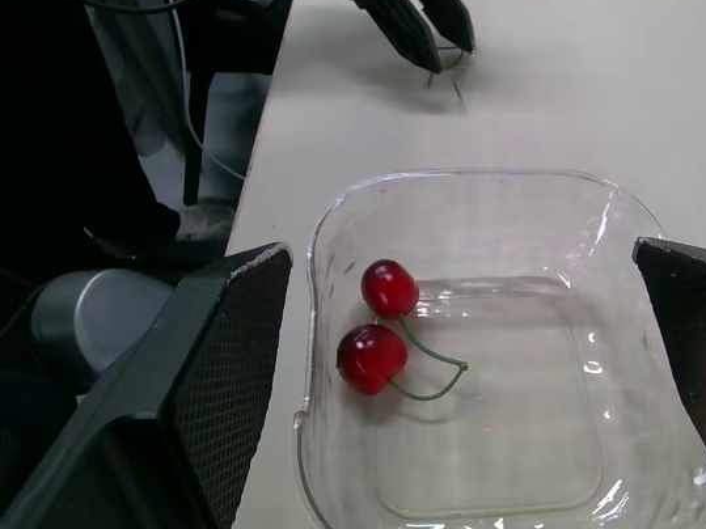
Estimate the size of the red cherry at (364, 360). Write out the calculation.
Physical size ≈ 3.1 cm
Edges: (345, 380), (393, 332)
Size in the image = sqrt((393 - 345)^2 + (380 - 332)^2) = 68 px
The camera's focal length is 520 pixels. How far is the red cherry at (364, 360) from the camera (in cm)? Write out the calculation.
Distance from the camera = focal length * physical size / size in the image = 520 * 3.1 / 68 = 23.7 cm
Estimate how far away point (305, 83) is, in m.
0.381
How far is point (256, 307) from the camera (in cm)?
8.1
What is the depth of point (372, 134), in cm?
34.9
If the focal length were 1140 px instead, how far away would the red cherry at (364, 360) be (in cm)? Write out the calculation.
Distance from the camera = focal length * physical size / size in the image = 1140 * 3.1 / 68 = 52.0 cm
